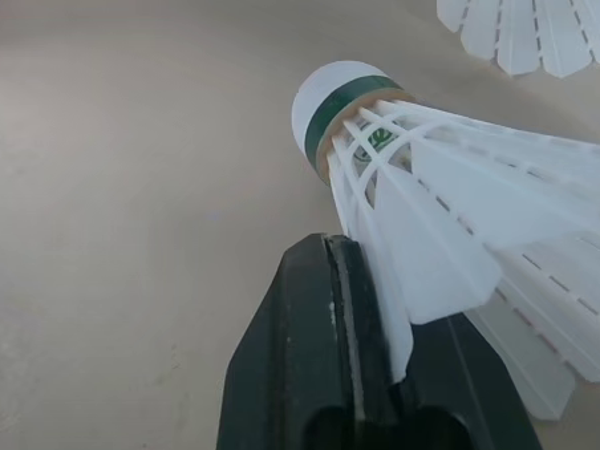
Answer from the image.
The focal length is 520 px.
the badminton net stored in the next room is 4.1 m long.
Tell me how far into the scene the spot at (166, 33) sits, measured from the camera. ~15.3 cm.
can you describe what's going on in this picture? a white shuttlecock with a green band around its base is right by the dark gripper fingers, over a plain greyish-beige surface. part of another white skirt pokes in at the top right corner.
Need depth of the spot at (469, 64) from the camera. ~12.7 cm.
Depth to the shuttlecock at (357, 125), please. ~10.0 cm.
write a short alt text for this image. close-up of a white shuttlecock with a green band beside a dark gripper on a plain beige surface.
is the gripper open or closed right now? it looks closed, or nearly so, with its dark fingers together at the tips.
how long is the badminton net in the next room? 4.1 m
